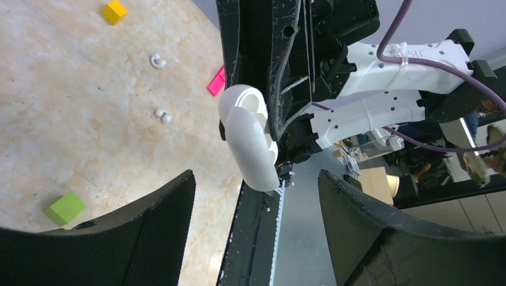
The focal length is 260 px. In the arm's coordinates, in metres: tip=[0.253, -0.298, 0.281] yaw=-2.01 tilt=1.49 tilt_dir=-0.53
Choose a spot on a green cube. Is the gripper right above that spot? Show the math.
Green cube: pixel (69, 205)
Spot straight below the gripper: (257, 176)
Gap right in the picture: about -0.048 m
Gap up in the picture: about 0.029 m (measured in the arm's xy plane; from this camera angle, the point appears below the landing spot)
Picture right, in the arm's axes = (cos(yaw), sin(yaw)) = (cos(-2.01), sin(-2.01)) = (-0.425, -0.905)
Picture up, in the arm's axes = (-sin(yaw), cos(yaw)) = (0.905, -0.425)
Move = gap right * picture right + gap up * picture up = -0.048 * (-0.425, -0.905) + 0.029 * (0.905, -0.425) = (0.047, 0.031) m
Target = tip + move = (0.253, -0.298) + (0.047, 0.031) = (0.300, -0.267) m
Distance to move = sqrt(0.047^2 + 0.031^2) = 0.056 m
Lined up (within 0.02 m)? 0.056 >= 0.02, so no
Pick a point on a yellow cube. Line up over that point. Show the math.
Yellow cube: pixel (116, 15)
Spot straight below the gripper: (257, 176)
Gap right in the picture: about -0.092 m
Gap up in the picture: about 0.336 m
Picture right, in the arm's axes = (cos(yaw), sin(yaw)) = (cos(-2.01), sin(-2.01)) = (-0.425, -0.905)
Picture up, in the arm's axes = (-sin(yaw), cos(yaw)) = (0.905, -0.425)
Move = gap right * picture right + gap up * picture up = -0.092 * (-0.425, -0.905) + 0.336 * (0.905, -0.425) = (0.343, -0.060) m
Target = tip + move = (0.253, -0.298) + (0.343, -0.060) = (0.596, -0.358) m
Distance to move = sqrt(0.343^2 + (-0.060)^2) = 0.348 m
Lined up already (within 0.02 m)? 0.348 >= 0.02, so no
